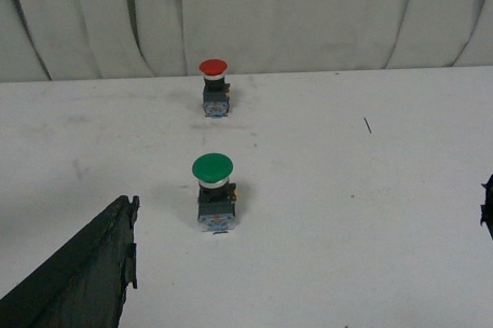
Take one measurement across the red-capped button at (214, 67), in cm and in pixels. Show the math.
Actual size ≈ 3.7 cm
Endpoints: (200, 67), (227, 67)
Apparent size = 227 - 200 = 27 px
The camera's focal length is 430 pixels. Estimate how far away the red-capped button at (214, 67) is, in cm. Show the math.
Distance = focal length * actual size / apparent size = 430 * 3.7 / 27 = 58.9 cm
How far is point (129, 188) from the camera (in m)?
0.487
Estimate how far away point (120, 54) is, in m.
0.679
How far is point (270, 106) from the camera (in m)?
0.634
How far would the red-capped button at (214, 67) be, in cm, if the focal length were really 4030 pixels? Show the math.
Distance = focal length * actual size / apparent size = 4030 * 3.7 / 27 = 552.3 cm
